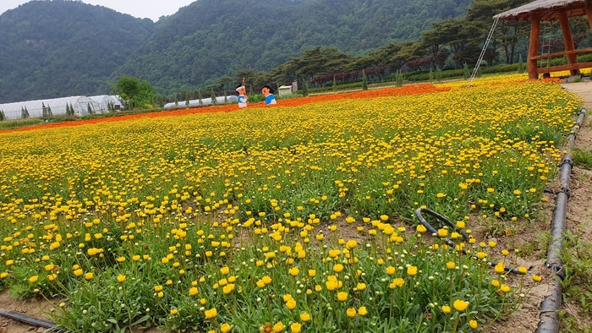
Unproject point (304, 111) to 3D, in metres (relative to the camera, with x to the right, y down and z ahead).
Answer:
(0.32, -1.96, 12.77)

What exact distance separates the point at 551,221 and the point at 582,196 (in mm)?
913

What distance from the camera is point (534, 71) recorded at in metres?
15.1

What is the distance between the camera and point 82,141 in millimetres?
11148

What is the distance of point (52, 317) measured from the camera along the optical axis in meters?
2.41

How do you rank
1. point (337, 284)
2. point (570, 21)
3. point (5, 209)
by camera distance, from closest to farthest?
point (337, 284) < point (5, 209) < point (570, 21)

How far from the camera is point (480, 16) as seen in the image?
40.9 meters

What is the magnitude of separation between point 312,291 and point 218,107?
23.3m

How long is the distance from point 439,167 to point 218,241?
278 centimetres

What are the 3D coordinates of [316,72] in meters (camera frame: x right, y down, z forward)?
(3.31, -15.08, 56.88)

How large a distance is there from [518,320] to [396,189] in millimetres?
1990

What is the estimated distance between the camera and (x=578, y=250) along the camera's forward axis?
8.68 feet

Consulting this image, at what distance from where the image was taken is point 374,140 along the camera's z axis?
6262 millimetres

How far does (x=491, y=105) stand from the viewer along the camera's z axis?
27.5 ft

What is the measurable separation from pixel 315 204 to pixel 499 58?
52555 millimetres

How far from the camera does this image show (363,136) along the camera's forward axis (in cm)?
652

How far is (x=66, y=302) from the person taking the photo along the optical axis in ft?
9.21

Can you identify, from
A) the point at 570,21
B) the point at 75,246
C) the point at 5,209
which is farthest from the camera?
the point at 570,21

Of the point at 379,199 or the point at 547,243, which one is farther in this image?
the point at 379,199

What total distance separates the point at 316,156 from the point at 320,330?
387 cm

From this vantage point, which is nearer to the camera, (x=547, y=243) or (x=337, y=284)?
(x=337, y=284)

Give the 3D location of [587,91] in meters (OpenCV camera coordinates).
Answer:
(9.46, -2.43, 11.55)

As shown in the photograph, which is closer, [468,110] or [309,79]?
[468,110]
